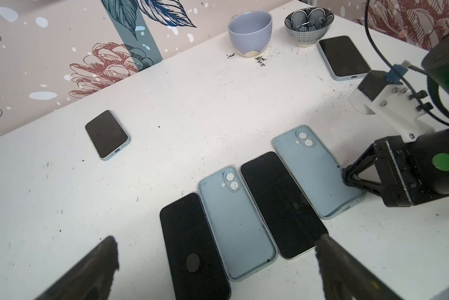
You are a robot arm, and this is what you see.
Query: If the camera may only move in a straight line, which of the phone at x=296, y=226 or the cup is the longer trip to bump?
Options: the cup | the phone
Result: the cup
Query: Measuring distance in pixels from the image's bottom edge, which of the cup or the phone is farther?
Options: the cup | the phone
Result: the cup
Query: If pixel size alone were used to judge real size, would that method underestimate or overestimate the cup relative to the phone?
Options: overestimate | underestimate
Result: underestimate
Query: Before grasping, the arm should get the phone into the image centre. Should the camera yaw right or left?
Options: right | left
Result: right
